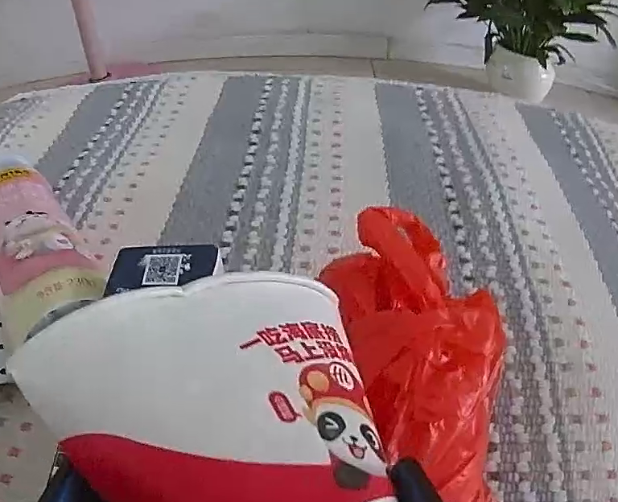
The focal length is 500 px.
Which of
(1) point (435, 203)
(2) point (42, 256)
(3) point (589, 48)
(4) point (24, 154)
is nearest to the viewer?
(2) point (42, 256)

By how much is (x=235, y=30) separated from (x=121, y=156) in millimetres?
1335

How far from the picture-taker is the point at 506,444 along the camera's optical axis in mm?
174

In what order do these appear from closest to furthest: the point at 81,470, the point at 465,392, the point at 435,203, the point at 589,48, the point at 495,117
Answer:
the point at 81,470 < the point at 465,392 < the point at 435,203 < the point at 495,117 < the point at 589,48

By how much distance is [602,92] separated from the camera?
151.5 centimetres

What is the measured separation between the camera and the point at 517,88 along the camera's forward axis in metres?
1.24

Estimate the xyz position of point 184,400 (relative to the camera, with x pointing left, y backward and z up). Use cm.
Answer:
(2.5, -9.7, -3.0)

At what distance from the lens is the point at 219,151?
326mm

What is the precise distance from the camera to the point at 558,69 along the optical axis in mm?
1481

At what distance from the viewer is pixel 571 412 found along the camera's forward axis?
0.18 meters

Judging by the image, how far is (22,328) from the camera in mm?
161

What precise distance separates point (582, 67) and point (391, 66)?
695mm

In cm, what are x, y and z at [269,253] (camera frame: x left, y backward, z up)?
(2.0, -25.2, -0.1)

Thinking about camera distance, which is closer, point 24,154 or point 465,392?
point 465,392

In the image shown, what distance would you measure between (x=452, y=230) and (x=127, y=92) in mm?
297

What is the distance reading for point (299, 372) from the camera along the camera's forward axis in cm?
10.6

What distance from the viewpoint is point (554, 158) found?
33.6cm

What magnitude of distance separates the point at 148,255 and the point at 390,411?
10.0cm

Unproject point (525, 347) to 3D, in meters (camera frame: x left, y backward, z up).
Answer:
(-0.100, -0.210, -0.040)

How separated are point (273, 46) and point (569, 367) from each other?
152.4cm

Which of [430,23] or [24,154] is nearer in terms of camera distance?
[24,154]

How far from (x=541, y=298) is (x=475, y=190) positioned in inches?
3.49

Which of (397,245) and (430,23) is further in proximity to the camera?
(430,23)
